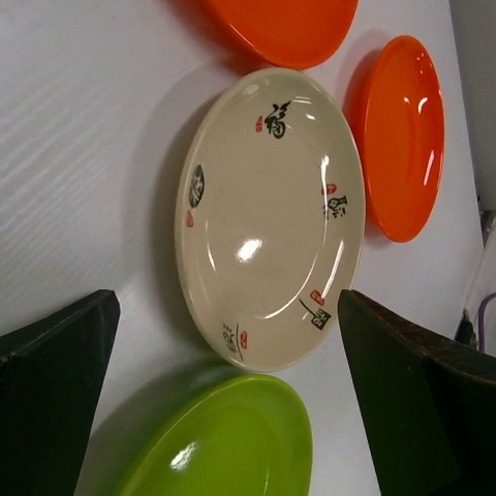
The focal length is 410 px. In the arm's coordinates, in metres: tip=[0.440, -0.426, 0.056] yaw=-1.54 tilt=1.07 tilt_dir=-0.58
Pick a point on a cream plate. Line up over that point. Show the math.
Cream plate: at (270, 224)
Going straight down, the gripper lands at: (188, 290)
Offset right in the image ~ 0.064 m
Offset up in the image ~ 0.026 m
Image right, in the arm's axes = (cos(yaw), sin(yaw)) = (cos(-1.54), sin(-1.54)) = (0.031, -1.000)
Image up, in the arm's axes = (-sin(yaw), cos(yaw)) = (1.000, 0.031)
Move = offset right * image right + offset up * image up = 0.064 * (0.031, -1.000) + 0.026 * (1.000, 0.031) = (0.028, -0.063) m
New position = tip + move = (0.440, -0.426) + (0.028, -0.063) = (0.468, -0.489) m
Length of the move = sqrt(0.028**2 + (-0.063)**2) = 0.069 m
Already lined up (within 0.02 m)? 0.069 >= 0.02, so no
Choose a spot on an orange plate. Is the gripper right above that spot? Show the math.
Orange plate: at (398, 128)
Going straight down, the gripper lands at: (188, 290)
Offset right in the image ~ 0.208 m
Offset up in the image ~ 0.097 m
Image right, in the arm's axes = (cos(yaw), sin(yaw)) = (cos(-1.54), sin(-1.54)) = (0.031, -1.000)
Image up, in the arm's axes = (-sin(yaw), cos(yaw)) = (1.000, 0.031)
Move = offset right * image right + offset up * image up = 0.208 * (0.031, -1.000) + 0.097 * (1.000, 0.031) = (0.103, -0.205) m
New position = tip + move = (0.440, -0.426) + (0.103, -0.205) = (0.543, -0.631) m
Length of the move = sqrt(0.103**2 + (-0.205)**2) = 0.229 m
Lined up (within 0.02 m)? 0.229 >= 0.02, so no
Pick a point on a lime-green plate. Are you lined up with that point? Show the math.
Lime-green plate: at (240, 441)
Going straight down, the gripper lands at: (188, 290)
Offset right in the image ~ 0.041 m
Offset up in the image ~ -0.086 m
Image right, in the arm's axes = (cos(yaw), sin(yaw)) = (cos(-1.54), sin(-1.54)) = (0.031, -1.000)
Image up, in the arm's axes = (-sin(yaw), cos(yaw)) = (1.000, 0.031)
Move = offset right * image right + offset up * image up = 0.041 * (0.031, -1.000) + (-0.086) * (1.000, 0.031) = (-0.085, -0.044) m
New position = tip + move = (0.440, -0.426) + (-0.085, -0.044) = (0.355, -0.470) m
Length of the move = sqrt((-0.085)**2 + (-0.044)**2) = 0.096 m
Lined up (within 0.02 m)? 0.096 >= 0.02, so no
